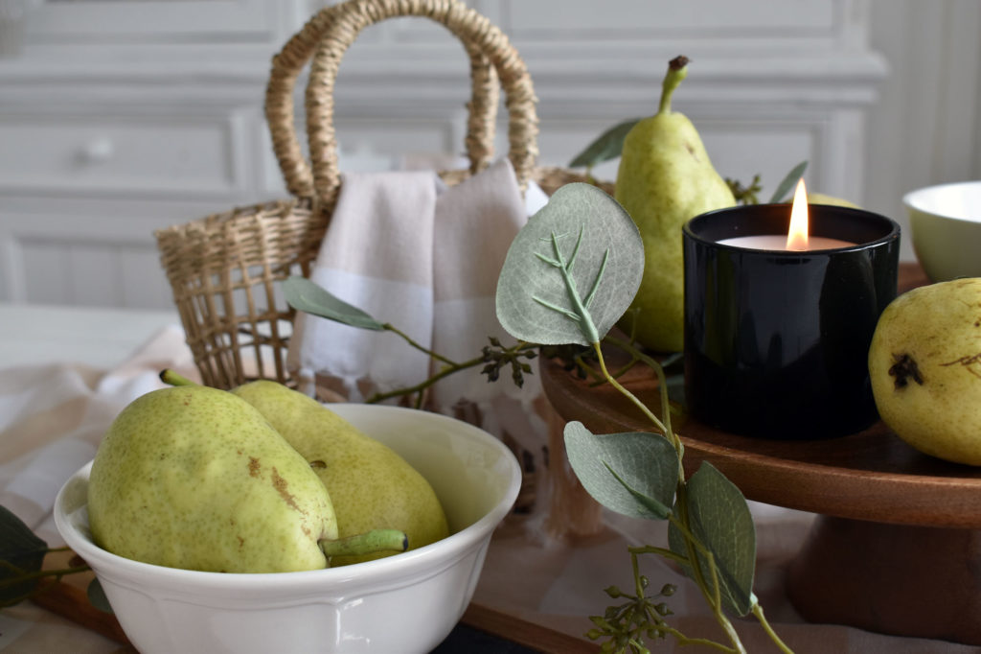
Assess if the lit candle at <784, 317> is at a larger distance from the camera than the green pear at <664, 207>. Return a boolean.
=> false
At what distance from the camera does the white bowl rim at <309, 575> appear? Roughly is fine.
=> 45 cm
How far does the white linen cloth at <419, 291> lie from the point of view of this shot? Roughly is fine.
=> 74 cm
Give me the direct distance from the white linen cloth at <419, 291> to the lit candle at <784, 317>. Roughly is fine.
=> 28 cm
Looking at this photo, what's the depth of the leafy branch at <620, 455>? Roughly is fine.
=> 47 cm
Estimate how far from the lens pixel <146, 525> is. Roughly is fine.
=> 47 cm
